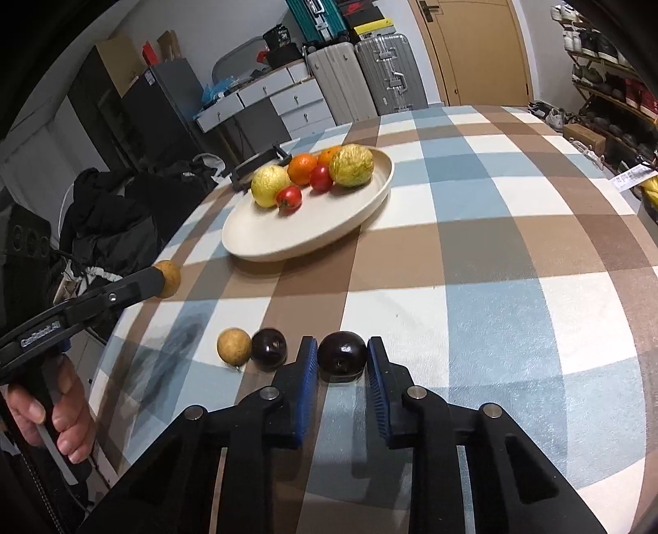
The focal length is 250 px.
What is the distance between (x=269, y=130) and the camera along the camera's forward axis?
1.903 meters

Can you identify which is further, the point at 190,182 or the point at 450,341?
the point at 190,182

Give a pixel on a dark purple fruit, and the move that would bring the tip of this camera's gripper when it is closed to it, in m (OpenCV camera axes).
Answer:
[342,352], offset (0.000, -0.004, -0.010)

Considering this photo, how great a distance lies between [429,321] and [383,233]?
3.51 inches

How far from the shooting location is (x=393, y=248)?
0.184 meters

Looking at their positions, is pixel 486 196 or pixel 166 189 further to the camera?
pixel 166 189

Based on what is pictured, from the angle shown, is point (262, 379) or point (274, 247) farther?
point (274, 247)

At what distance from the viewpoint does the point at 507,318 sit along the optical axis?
0.390ft

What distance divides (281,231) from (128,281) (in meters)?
0.160

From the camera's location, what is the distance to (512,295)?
0.125 meters

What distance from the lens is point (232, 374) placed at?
0.160 metres

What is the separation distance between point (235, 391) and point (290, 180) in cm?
24.7

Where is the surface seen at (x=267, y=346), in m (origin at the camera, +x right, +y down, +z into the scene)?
(-0.043, 0.036, 0.141)

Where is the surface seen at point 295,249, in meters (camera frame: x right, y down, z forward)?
(-0.034, -0.026, 0.184)

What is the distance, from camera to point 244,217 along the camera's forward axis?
28.6 centimetres

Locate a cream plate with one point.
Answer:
(288, 238)

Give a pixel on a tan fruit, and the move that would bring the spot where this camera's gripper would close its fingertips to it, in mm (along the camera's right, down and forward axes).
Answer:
(233,346), offset (-71, 4, 22)

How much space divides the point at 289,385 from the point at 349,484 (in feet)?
0.227

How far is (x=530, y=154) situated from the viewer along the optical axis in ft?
0.673

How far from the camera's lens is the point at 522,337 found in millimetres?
108
